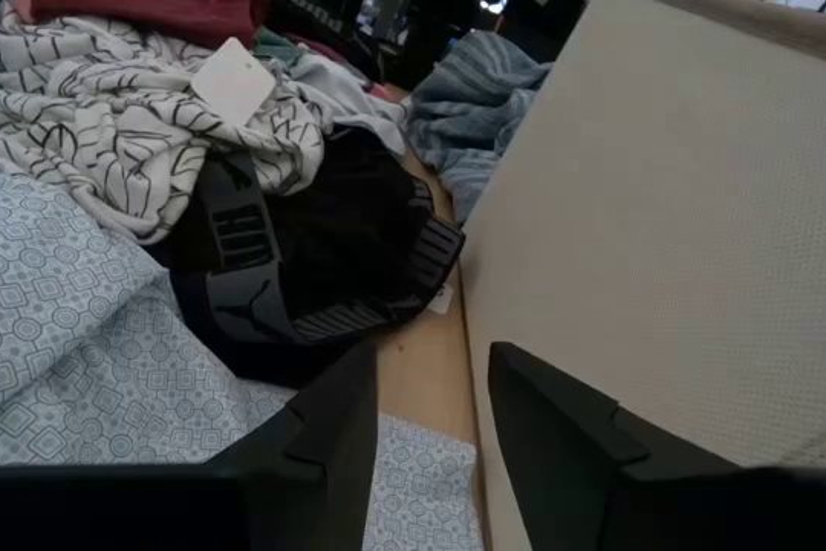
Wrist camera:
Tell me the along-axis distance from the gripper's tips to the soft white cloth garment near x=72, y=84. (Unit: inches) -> 7.2 in
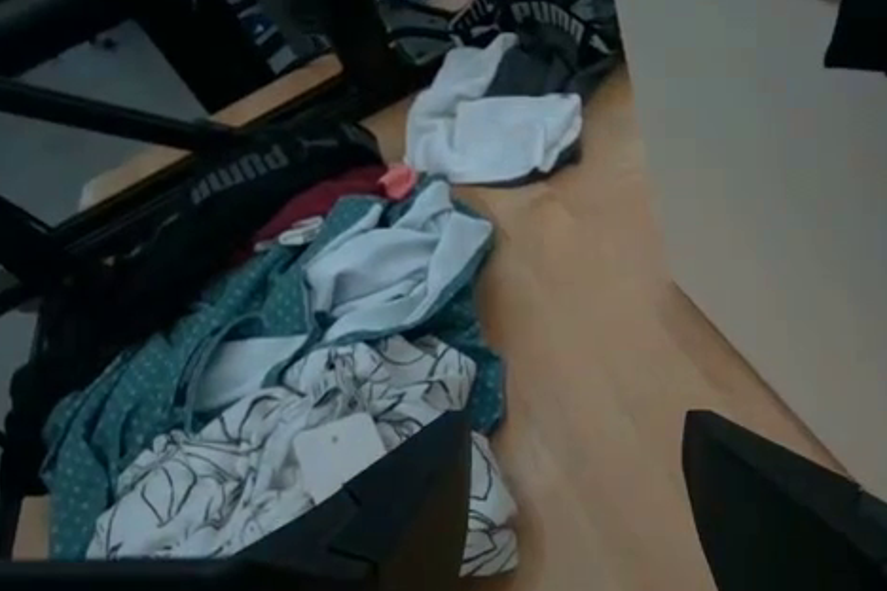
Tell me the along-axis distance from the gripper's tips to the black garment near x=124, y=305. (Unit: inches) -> 10.9 in
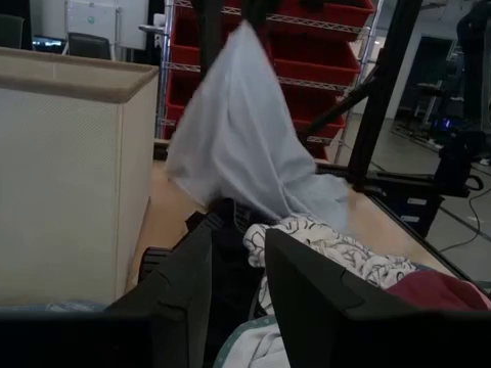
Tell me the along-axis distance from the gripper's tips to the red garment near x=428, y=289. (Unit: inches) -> 5.3 in
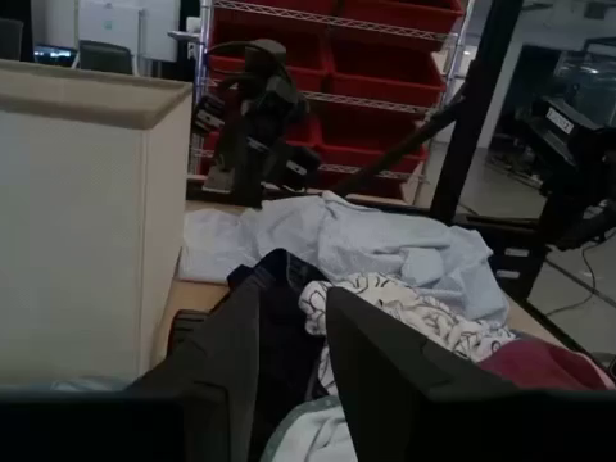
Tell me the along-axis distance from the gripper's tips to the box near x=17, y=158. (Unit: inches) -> 4.5 in
